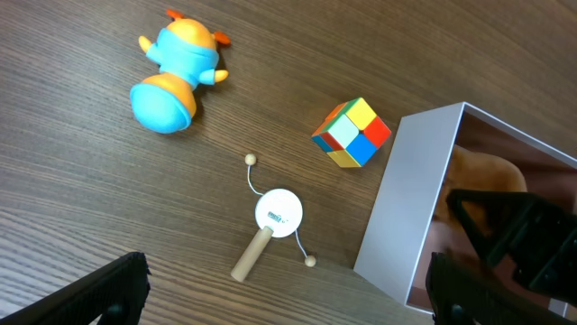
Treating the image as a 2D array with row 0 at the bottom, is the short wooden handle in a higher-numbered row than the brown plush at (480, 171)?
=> no
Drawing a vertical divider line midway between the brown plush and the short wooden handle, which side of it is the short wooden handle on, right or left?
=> left
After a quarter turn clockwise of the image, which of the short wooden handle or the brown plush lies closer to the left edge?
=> the short wooden handle
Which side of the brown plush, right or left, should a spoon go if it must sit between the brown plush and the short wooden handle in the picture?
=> left
